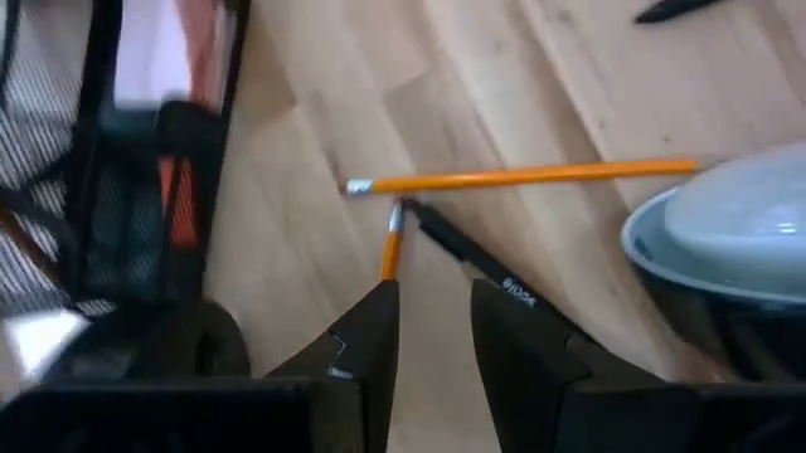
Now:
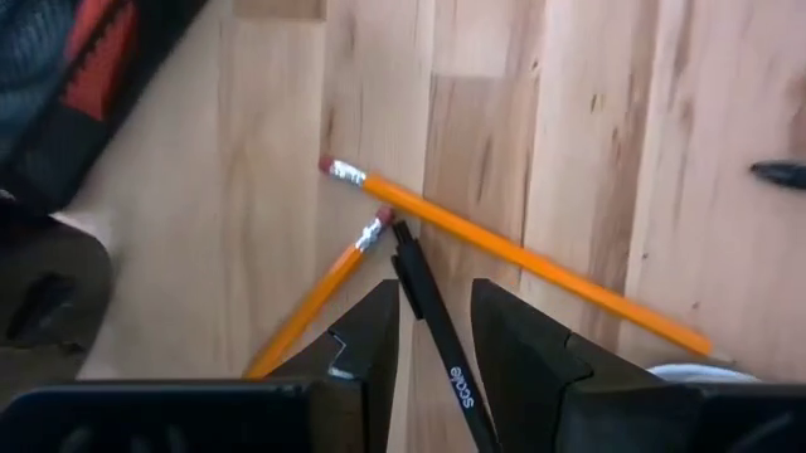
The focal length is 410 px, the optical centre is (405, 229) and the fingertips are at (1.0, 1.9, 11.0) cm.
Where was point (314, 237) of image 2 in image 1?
[360, 242]
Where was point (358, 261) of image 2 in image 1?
[396, 242]
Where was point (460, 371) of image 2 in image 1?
[512, 281]
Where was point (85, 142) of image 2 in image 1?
[193, 262]
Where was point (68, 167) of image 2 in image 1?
[190, 285]
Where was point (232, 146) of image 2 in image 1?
[281, 215]
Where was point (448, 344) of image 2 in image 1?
[491, 265]
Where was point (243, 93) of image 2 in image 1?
[273, 178]
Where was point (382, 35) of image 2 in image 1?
[338, 91]
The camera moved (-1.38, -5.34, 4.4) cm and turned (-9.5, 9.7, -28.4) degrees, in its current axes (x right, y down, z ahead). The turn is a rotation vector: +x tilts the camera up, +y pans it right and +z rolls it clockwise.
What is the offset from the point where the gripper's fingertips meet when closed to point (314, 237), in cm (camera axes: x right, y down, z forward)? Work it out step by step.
Match in image 1: (360, 242)
Lens distortion: small
Corrected for the turn = (360, 242) rotated by (9.5, -9.7, 28.4) degrees = (306, 134)
Disparity in y = 134 - 237 = -103 px
Pixels from centre = 134 - 229 = -95 px
Depth = (focal length * move down - pixels from centre * move ahead) / disparity = (410 * (-5.34) - (-95) * 4.4) / (-103) = (-2189.4 - (-418)) / (-103) = -1771.4 / (-103) = 17.2 cm
Right of the camera = (x - centre x) * depth / focal length = (314 - 405) * 17.2 / 410 = -3.8 cm
Down from the camera = (y - centre y) * depth / focal length = (237 - 229) * 17.2 / 410 = 0.3 cm
Offset = (right, down, depth) - fingertips = (-3.8, 0.3, 17.2) - (1.0, 1.9, 11.0) = (-4.8, -1.6, 6.2) cm
Between the fingers? no
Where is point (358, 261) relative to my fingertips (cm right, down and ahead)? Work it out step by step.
Match in image 1: (396, 242)
Lens distortion: small
Corrected for the turn = (396, 242) rotated by (9.5, -9.7, 28.4) degrees = (340, 153)
Disparity in y = 153 - 261 = -108 px
Pixels from centre = 153 - 229 = -76 px
Depth = (focal length * move down - pixels from centre * move ahead) / disparity = (410 * (-5.34) - (-76) * 4.4) / (-108) = (-2189.4 - (-334.4)) / (-108) = -1855 / (-108) = 17.2 cm
Right of the camera = (x - centre x) * depth / focal length = (358 - 405) * 17.2 / 410 = -2.0 cm
Down from the camera = (y - centre y) * depth / focal length = (261 - 229) * 17.2 / 410 = 1.3 cm
Offset = (right, down, depth) - fingertips = (-2.0, 1.3, 17.2) - (1.0, 1.9, 11.0) = (-3.0, -0.6, 6.2) cm
Between the fingers? no
